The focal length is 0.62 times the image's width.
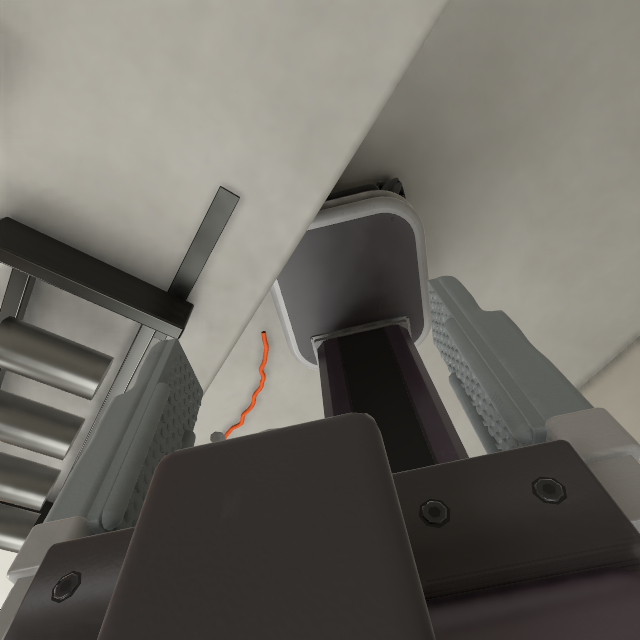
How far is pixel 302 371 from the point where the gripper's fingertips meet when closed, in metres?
1.307

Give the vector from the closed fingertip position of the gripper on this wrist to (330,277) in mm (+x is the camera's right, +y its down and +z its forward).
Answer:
(30, -112, 845)

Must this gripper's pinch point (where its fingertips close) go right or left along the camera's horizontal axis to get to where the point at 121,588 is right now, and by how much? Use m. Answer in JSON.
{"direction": "left", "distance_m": 0.016}

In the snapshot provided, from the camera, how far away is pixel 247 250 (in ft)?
1.300

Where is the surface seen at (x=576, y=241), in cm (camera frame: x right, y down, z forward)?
(80.2, -24.5, 126.9)

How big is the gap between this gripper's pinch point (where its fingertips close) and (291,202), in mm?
248

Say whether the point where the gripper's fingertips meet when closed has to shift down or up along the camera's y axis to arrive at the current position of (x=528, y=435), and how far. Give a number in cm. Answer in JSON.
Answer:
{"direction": "down", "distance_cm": 1.7}

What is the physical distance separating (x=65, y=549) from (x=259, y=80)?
1.127 ft

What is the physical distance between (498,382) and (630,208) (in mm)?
1483

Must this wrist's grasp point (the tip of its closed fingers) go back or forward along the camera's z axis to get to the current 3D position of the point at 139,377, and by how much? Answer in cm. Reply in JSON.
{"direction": "back", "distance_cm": 2.3}

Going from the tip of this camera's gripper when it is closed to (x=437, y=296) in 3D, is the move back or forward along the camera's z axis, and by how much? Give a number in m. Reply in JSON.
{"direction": "back", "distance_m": 0.020}

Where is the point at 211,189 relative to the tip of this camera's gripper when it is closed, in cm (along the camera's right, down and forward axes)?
(-9.3, -12.5, 20.7)

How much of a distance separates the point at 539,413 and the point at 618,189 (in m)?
1.442

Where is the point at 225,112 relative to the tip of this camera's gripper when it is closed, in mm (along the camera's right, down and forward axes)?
(-74, -178, 177)

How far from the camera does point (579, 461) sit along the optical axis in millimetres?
65

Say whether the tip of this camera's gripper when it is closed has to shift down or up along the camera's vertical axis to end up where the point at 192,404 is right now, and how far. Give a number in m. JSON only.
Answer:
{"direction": "down", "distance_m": 0.024}

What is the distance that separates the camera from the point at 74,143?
1.111 ft

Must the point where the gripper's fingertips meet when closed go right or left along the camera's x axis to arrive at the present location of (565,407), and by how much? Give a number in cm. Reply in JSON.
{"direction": "right", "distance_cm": 5.6}

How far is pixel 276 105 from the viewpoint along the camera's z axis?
33.5cm

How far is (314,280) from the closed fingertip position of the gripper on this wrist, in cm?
85.2
